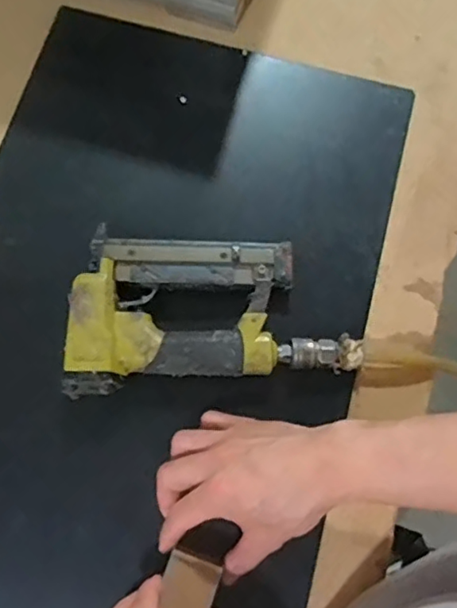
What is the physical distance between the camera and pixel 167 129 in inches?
22.04

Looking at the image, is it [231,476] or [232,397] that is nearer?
[231,476]

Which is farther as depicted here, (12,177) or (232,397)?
(12,177)

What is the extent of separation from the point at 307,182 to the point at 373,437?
0.261 m

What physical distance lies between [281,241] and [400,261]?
0.111m

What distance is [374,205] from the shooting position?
1.785 feet

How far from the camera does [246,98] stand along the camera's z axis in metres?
0.572

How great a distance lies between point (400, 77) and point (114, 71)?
0.288m

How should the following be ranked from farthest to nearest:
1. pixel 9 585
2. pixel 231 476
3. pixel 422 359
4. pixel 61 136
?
pixel 61 136 → pixel 422 359 → pixel 9 585 → pixel 231 476

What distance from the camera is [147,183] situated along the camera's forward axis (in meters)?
0.549

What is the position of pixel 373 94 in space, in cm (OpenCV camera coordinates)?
(14.1, -20.5, 57.3)

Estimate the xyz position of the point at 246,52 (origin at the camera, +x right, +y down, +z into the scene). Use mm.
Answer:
(18, -254, 588)

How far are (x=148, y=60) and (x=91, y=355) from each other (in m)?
0.313

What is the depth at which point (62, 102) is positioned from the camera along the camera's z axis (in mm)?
561

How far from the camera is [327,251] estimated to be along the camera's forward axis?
528 millimetres

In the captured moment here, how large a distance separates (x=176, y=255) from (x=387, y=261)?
7.61 inches

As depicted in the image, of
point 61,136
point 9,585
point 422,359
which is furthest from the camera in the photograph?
point 61,136

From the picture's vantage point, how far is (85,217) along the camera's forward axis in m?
0.540

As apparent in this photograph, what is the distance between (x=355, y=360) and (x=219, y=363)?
0.372ft

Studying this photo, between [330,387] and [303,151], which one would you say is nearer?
[330,387]

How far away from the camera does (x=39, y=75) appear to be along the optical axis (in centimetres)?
56.9

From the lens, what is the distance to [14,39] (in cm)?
58.6

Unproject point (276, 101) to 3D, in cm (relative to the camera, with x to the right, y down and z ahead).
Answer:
(4.6, -19.8, 57.0)
